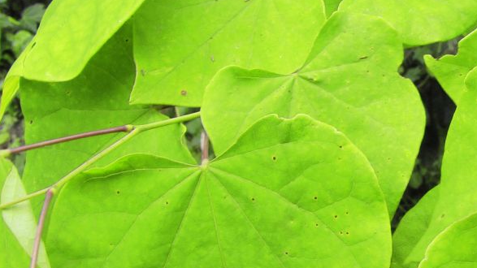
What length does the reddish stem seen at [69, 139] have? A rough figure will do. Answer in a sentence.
The maximum extent of the reddish stem seen at [69, 139] is roughly 4 centimetres.
